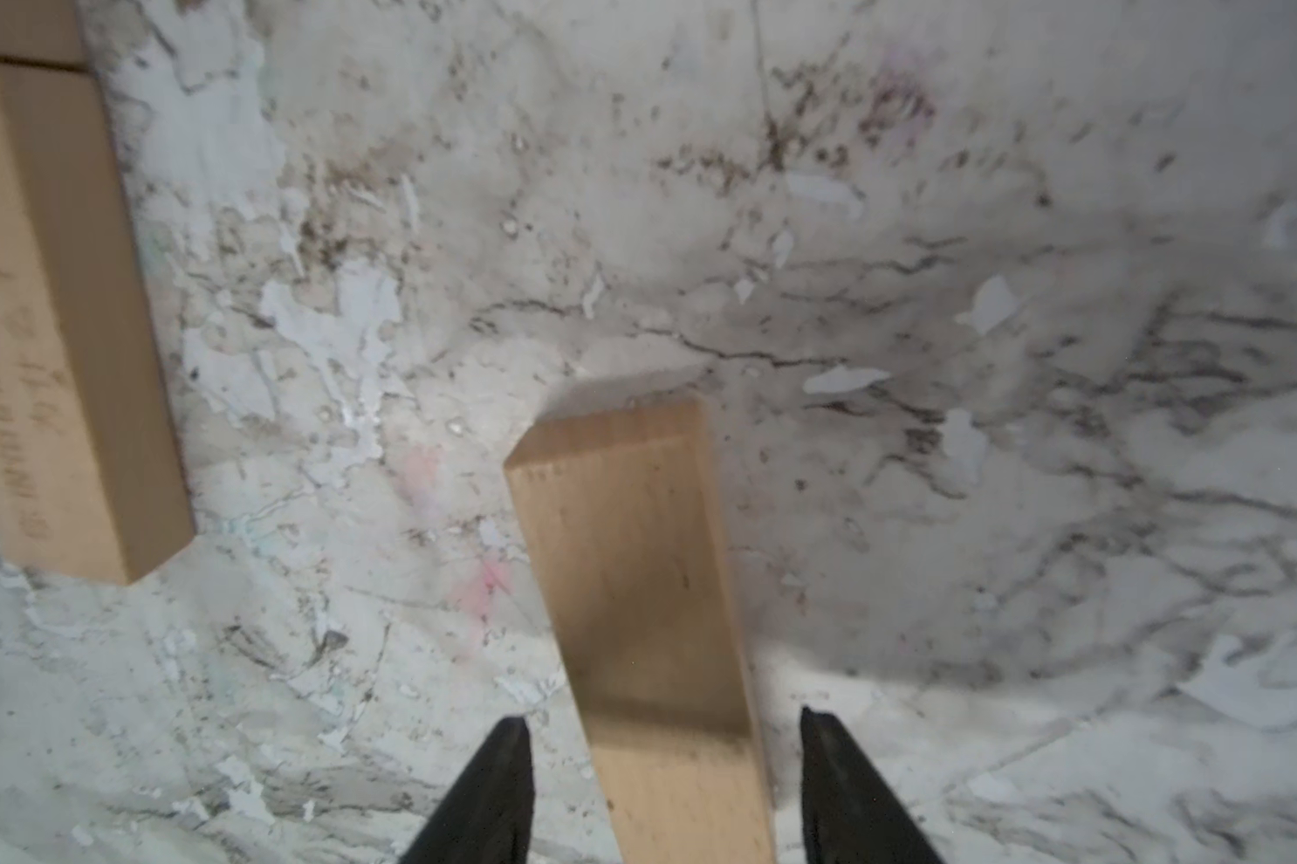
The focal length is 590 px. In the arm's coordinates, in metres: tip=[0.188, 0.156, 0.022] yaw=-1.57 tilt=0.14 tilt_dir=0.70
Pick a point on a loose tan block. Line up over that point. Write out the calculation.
Loose tan block: at (644, 590)
Going straight down, the gripper lands at: (657, 729)
Gap right in the picture ~ -0.002 m
Gap up in the picture ~ 0.027 m
Picture right, in the arm's axes = (cos(yaw), sin(yaw)) = (cos(-1.57), sin(-1.57)) = (0.001, -1.000)
Picture up, in the arm's axes = (-sin(yaw), cos(yaw)) = (1.000, 0.001)
Move = gap right * picture right + gap up * picture up = -0.002 * (0.001, -1.000) + 0.027 * (1.000, 0.001) = (0.027, 0.002) m
Target = tip + move = (0.188, 0.156) + (0.027, 0.002) = (0.215, 0.158) m
Length of the move = sqrt(0.027**2 + 0.002**2) = 0.027 m
Lined up already (within 0.02 m)? 0.027 >= 0.02, so no
